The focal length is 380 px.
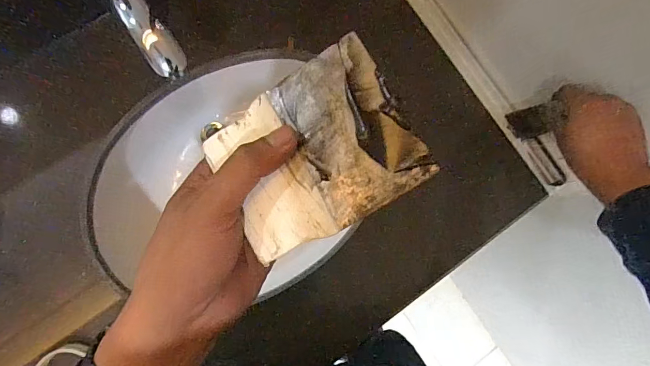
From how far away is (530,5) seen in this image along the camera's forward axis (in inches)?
20.05

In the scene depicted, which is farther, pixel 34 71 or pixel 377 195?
pixel 34 71

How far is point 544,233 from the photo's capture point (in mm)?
1438

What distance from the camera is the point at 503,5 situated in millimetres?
532

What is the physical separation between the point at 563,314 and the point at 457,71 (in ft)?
4.098

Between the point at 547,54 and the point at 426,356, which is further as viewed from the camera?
the point at 426,356

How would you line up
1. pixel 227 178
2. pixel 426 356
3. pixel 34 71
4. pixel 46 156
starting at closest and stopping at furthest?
pixel 227 178
pixel 34 71
pixel 46 156
pixel 426 356

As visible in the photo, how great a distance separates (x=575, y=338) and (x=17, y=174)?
5.533 ft

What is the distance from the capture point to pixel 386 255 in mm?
560

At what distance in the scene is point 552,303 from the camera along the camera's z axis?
142.5 centimetres

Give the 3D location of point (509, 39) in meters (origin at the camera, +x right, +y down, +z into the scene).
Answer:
(0.264, -0.206, 0.546)

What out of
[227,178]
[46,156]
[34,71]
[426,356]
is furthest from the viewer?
[426,356]

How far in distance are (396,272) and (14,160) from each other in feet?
1.862

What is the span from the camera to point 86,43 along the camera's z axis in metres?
0.512

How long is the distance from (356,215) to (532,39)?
1.552 ft

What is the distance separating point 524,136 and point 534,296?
1137 millimetres

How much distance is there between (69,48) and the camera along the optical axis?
0.500 meters

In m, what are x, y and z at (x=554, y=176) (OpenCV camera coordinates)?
(0.352, -0.010, 0.586)

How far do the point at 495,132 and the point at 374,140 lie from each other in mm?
454

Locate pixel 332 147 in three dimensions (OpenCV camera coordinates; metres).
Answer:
(0.004, -0.019, 0.204)

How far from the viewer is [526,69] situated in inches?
21.42

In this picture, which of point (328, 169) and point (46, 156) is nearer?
point (328, 169)

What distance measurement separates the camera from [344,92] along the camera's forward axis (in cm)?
20.3
